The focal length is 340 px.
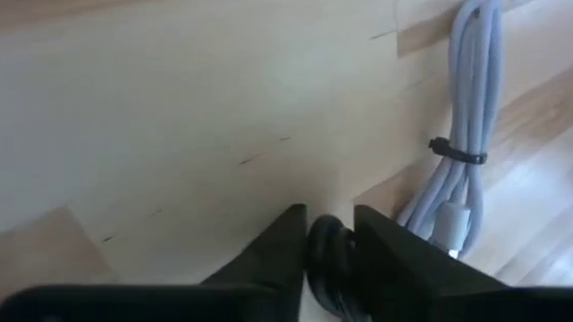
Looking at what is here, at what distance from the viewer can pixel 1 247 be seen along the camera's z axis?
0.067 metres

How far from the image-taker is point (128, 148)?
72mm

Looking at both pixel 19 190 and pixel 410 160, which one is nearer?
pixel 19 190

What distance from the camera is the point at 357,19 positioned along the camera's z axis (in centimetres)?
9.0

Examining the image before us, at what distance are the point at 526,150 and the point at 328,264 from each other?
0.147m

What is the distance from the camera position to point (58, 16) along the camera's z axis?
0.059 meters

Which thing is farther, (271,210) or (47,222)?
(271,210)

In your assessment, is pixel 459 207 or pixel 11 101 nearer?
pixel 11 101

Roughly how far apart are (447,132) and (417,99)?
2.7 centimetres

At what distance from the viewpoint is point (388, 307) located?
76 millimetres

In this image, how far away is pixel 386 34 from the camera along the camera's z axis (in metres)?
0.097

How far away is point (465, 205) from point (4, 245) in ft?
0.436

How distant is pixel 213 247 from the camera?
94 millimetres

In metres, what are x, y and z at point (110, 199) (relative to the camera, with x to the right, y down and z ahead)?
(-0.038, 0.008, 0.075)

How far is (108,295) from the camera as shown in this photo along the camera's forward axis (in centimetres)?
3.6

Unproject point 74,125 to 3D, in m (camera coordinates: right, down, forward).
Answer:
(-0.041, -0.007, 0.066)

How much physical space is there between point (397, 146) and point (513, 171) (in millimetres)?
104
